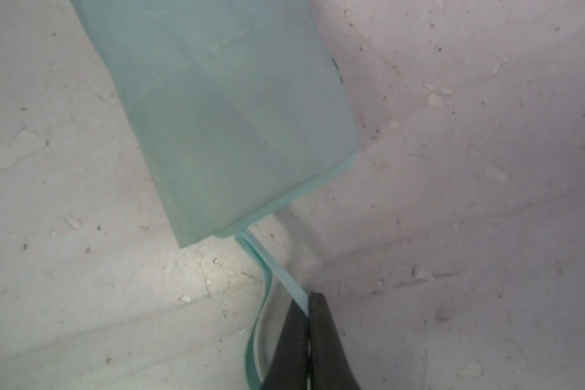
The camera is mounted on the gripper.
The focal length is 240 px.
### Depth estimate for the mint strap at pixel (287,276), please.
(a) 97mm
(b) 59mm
a

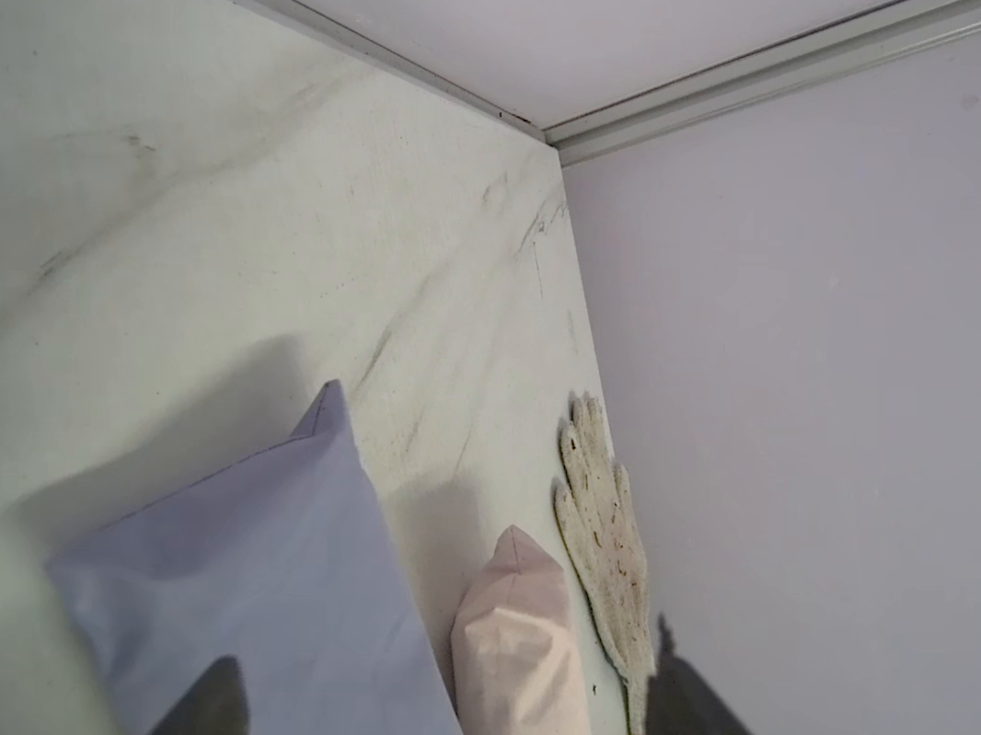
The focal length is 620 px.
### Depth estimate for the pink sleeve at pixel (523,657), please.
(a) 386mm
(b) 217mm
b

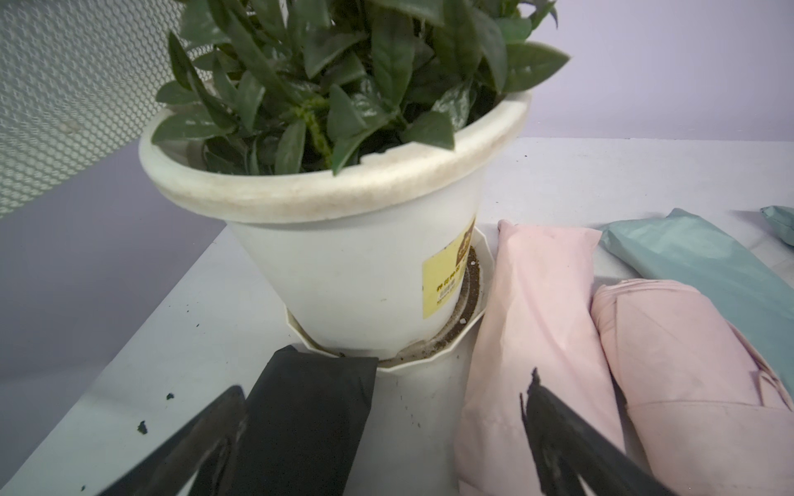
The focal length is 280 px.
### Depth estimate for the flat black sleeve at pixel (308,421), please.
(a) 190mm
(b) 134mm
b

